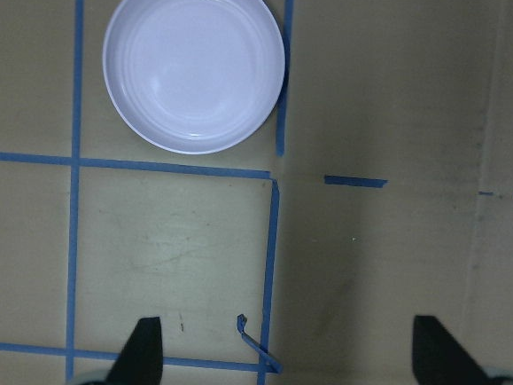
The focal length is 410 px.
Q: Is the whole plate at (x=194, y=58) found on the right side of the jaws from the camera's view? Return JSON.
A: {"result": false}
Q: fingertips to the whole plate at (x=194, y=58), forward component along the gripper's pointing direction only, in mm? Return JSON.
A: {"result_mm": 325}
